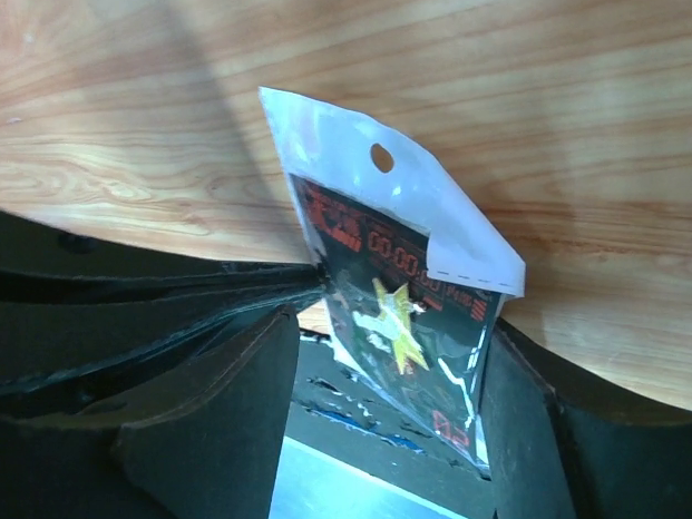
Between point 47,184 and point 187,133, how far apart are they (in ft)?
0.591

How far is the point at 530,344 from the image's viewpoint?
0.102m

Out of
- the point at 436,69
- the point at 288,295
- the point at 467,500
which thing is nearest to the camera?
the point at 436,69

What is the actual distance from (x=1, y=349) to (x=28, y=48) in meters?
0.159

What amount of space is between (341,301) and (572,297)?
0.261 ft

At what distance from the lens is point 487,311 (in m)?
0.120

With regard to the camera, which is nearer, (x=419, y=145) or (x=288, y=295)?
(x=419, y=145)

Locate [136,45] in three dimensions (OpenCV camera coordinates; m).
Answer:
(-0.068, -0.070, 0.161)

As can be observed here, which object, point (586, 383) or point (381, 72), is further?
point (381, 72)

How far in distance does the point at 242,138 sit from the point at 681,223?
4.99 inches

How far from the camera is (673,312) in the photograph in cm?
10.4

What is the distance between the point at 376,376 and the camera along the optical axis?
0.182 metres

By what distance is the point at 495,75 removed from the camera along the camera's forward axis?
0.311 feet

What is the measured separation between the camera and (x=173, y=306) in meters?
0.139

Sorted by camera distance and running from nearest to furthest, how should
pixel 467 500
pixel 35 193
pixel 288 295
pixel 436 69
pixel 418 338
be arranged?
pixel 436 69
pixel 418 338
pixel 288 295
pixel 467 500
pixel 35 193

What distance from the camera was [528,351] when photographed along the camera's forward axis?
0.318ft

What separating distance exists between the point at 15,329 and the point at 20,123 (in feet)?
0.679

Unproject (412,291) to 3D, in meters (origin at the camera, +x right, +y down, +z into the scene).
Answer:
(0.019, 0.009, 0.135)

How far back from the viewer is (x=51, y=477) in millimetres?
48

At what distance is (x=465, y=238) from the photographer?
0.118 m

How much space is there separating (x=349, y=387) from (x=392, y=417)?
0.025 m

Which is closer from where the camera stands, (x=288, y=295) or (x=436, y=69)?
(x=436, y=69)

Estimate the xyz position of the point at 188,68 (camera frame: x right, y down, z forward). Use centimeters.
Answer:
(-4.8, -6.0, 15.2)
